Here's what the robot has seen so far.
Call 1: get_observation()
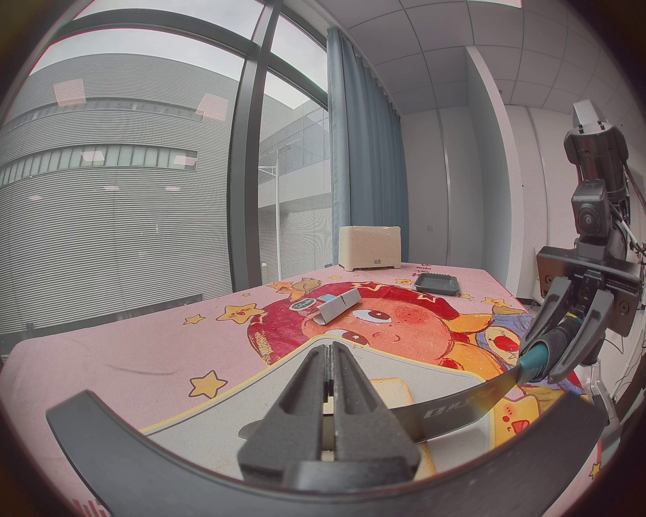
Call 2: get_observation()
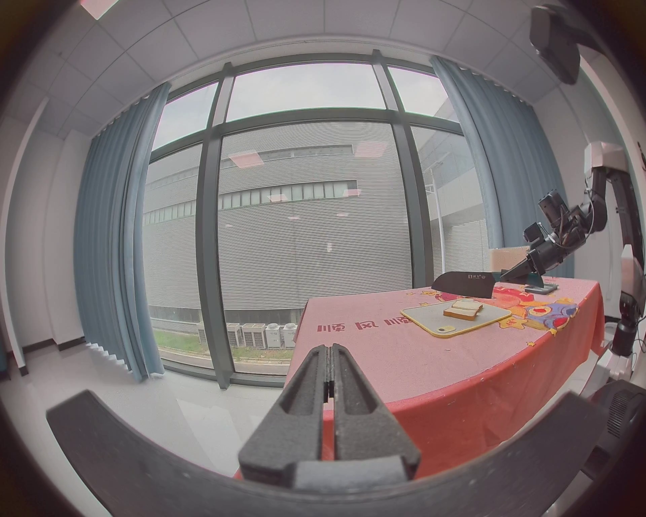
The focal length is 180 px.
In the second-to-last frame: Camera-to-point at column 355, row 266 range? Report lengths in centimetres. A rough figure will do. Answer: 62
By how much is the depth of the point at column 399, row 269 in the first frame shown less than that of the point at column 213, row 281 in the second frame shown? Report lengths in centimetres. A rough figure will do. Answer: 44
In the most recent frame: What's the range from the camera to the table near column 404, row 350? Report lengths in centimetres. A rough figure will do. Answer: 27
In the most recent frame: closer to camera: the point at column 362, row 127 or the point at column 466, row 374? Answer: point at column 466, row 374
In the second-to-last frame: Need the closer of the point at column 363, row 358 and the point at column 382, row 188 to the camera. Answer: point at column 363, row 358
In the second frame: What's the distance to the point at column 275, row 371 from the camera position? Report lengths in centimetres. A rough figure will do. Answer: 118
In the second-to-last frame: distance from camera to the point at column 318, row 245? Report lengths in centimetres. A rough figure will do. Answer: 124
